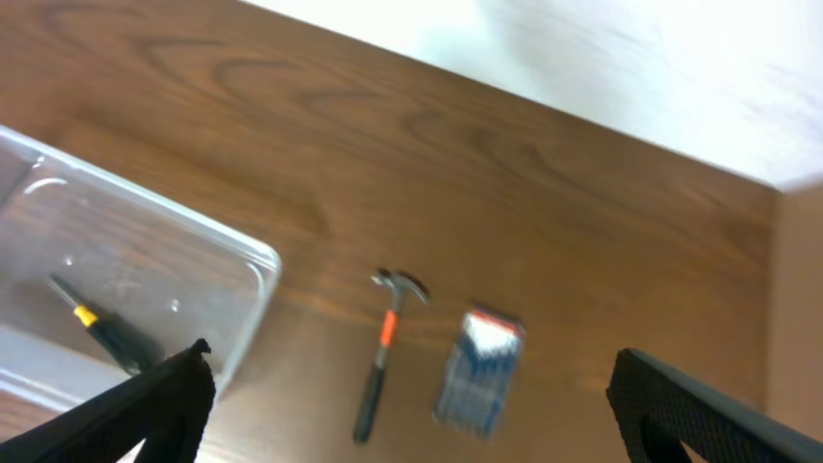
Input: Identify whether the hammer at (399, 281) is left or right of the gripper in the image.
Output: Left for the hammer at (399, 281).
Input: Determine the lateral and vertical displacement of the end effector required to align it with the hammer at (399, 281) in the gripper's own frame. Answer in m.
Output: It's 0.012 m left and 0.187 m down.
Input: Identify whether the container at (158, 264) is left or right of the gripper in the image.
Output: Left for the container at (158, 264).
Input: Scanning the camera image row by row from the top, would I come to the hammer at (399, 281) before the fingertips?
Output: Yes.
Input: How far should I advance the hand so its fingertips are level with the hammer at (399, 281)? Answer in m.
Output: Roughly 0.349 m ahead of the tips.
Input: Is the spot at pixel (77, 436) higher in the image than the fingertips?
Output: No.
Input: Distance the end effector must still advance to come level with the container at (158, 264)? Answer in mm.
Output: About 323 mm, forward only.
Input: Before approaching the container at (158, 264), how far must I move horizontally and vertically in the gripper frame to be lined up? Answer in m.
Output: You'd move 0.274 m left and 0.151 m down.
